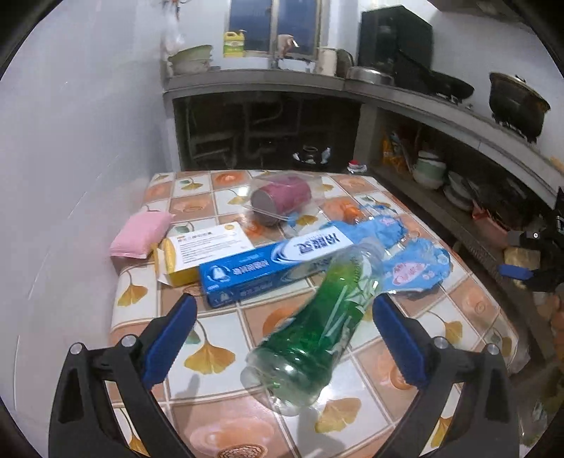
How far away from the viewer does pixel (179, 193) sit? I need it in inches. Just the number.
17.5
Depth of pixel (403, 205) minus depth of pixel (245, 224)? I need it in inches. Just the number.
3.8
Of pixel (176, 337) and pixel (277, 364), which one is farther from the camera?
pixel (277, 364)
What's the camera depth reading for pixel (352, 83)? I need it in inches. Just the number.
34.8
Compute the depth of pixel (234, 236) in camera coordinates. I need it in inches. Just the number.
11.6
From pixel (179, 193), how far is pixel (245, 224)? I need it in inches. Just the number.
8.0
